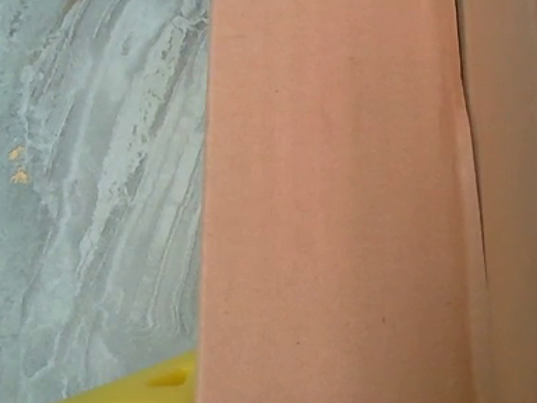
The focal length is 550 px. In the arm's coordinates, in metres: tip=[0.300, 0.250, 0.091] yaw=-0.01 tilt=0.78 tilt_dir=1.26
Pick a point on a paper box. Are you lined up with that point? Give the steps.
Paper box: pixel (354, 181)
Going straight down, the gripper lands at: (348, 374)
Error right in the picture ~ -0.007 m
Error up in the picture ~ 0.026 m
Picture right, in the arm's axes = (cos(yaw), sin(yaw)) = (cos(-0.01), sin(-0.01)) = (1.000, -0.010)
Picture up, in the arm's axes = (-sin(yaw), cos(yaw)) = (0.010, 1.000)
Move = error right * picture right + error up * picture up = -0.007 * (1.000, -0.010) + 0.026 * (0.010, 1.000) = (-0.007, 0.026) m
Target = tip + move = (0.300, 0.250) + (-0.007, 0.026) = (0.293, 0.276) m
Length of the move = sqrt((-0.007)**2 + 0.026**2) = 0.027 m
Lined up (within 0.02 m)? 0.027 >= 0.02, so no
